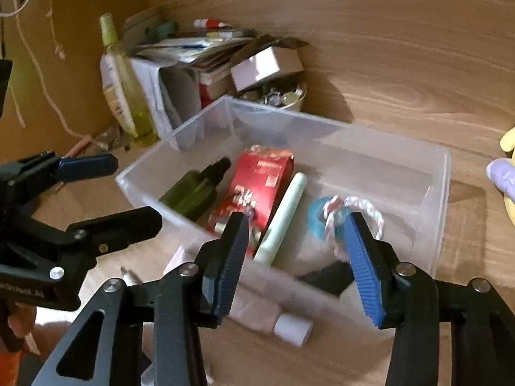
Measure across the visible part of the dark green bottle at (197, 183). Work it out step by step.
True size ≈ 4.0 cm
Endpoints: (186, 172), (215, 199)
Size in pixels = √((215 - 186)² + (199 - 172)²) = 40 px
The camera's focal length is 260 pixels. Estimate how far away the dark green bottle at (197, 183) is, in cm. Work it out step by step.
Distance from the camera = focal length × true size / size in pixels = 260 × 4.0 / 40 = 26.0 cm
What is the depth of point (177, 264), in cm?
21.0
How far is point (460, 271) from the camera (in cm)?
18.5
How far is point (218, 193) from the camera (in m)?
0.272
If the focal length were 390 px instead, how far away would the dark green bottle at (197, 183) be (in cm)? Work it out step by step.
Distance from the camera = focal length × true size / size in pixels = 390 × 4.0 / 40 = 39.0 cm
